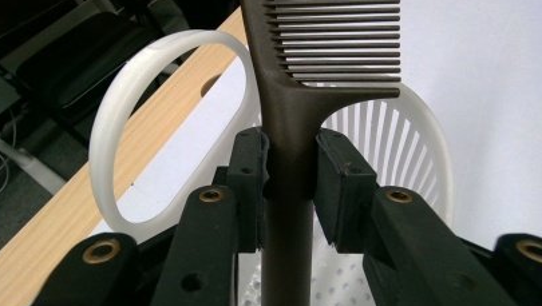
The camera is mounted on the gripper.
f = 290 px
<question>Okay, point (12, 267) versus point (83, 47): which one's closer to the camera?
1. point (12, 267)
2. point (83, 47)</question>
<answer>1</answer>
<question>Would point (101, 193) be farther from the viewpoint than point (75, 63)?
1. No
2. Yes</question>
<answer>1</answer>
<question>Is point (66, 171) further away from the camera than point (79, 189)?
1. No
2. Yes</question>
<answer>2</answer>
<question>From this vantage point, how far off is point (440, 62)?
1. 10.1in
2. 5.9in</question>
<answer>1</answer>
